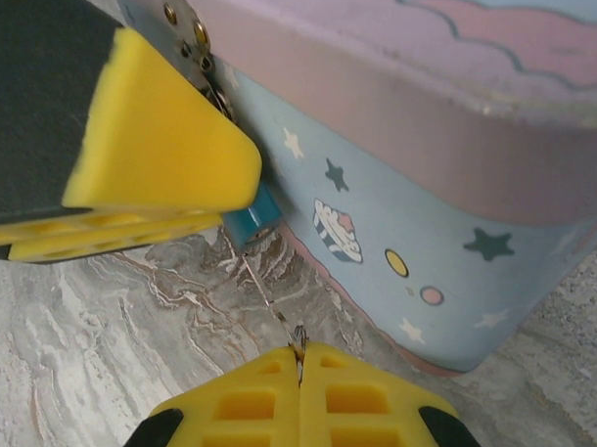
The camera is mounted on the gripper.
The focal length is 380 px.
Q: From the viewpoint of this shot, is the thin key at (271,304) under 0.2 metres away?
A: yes
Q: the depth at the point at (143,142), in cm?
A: Around 7 centimetres.
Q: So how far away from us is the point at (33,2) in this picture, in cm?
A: About 6 centimetres from the camera.
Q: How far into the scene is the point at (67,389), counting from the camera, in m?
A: That's 0.17 metres.
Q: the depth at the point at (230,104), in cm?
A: I'd say 10 centimetres.
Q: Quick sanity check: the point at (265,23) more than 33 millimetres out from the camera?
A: yes
